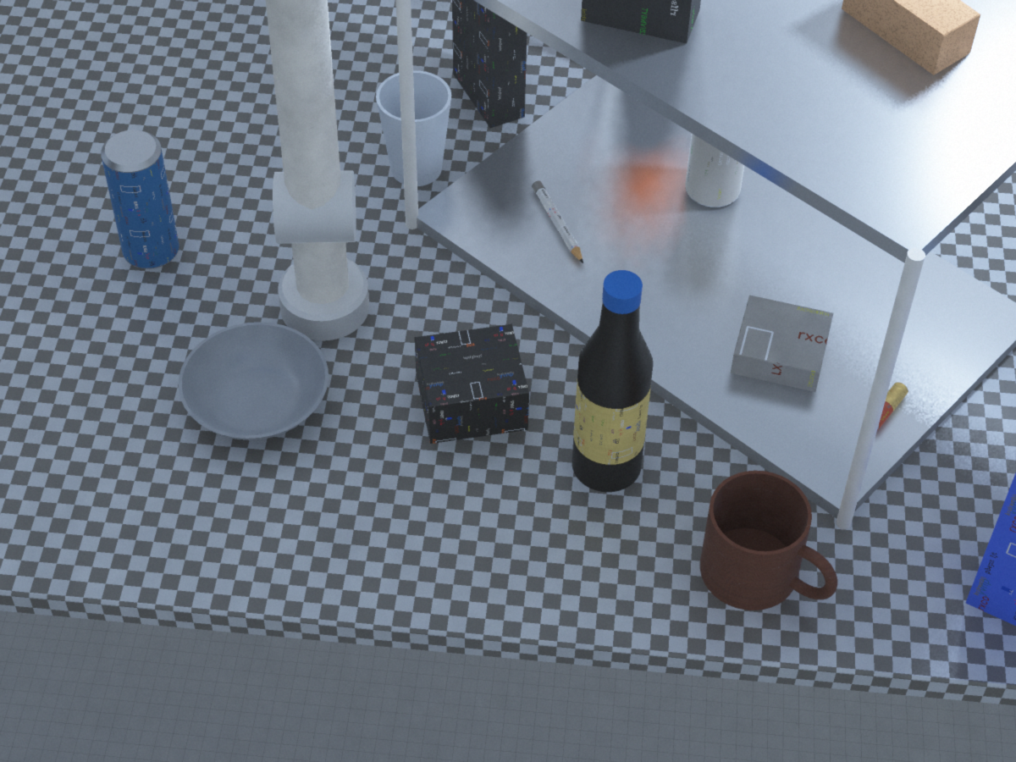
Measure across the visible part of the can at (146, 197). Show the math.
Physical size ≈ 5.2 cm
Edge pixels: (112, 204), (169, 193)
Size in pixels = √((169 - 112)² + (204 - 193)²) = 58 px
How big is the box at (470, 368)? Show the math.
Physical size ≈ 9.3 cm
Edge pixels: (465, 330), (480, 436)
Size in pixels = √((480 - 465)² + (436 - 330)²) = 107 px
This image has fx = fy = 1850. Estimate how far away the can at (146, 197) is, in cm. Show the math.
Depth = focal length × physical size / size in pixels = 1850 × 5.2 / 58 = 165.9 cm
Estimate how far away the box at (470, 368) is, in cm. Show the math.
Depth = focal length × physical size / size in pixels = 1850 × 9.3 / 107 = 160.8 cm
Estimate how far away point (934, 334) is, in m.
1.67
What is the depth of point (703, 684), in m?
2.38
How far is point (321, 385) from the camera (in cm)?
160.6
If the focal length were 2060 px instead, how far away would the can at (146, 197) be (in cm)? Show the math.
Depth = focal length × physical size / size in pixels = 2060 × 5.2 / 58 = 184.7 cm
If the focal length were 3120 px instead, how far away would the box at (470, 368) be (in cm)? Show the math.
Depth = focal length × physical size / size in pixels = 3120 × 9.3 / 107 = 271.2 cm
